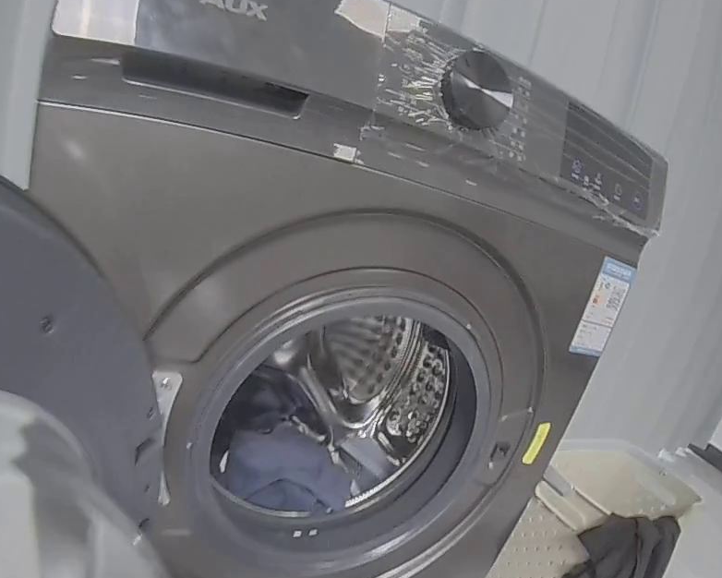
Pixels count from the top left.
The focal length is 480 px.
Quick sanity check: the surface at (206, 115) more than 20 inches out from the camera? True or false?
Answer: false
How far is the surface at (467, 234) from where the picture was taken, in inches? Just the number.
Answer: 16.5
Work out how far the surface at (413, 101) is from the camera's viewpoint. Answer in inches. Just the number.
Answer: 13.7
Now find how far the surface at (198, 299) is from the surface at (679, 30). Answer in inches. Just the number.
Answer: 60.9
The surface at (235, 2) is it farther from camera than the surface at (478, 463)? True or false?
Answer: false
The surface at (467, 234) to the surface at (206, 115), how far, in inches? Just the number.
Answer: 9.2
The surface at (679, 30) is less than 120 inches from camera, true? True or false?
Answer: true
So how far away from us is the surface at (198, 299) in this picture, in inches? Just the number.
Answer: 13.5
